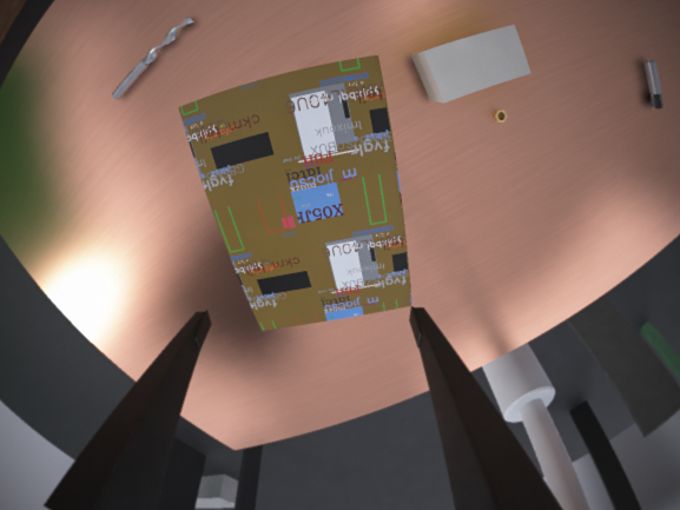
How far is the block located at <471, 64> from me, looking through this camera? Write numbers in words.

One hundred sixty-nine millimetres.

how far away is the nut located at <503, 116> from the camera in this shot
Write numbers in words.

Two hundred eleven millimetres.

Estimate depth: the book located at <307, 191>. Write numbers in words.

Two hundred ten millimetres.

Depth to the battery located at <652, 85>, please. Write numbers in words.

One hundred seventy-seven millimetres.

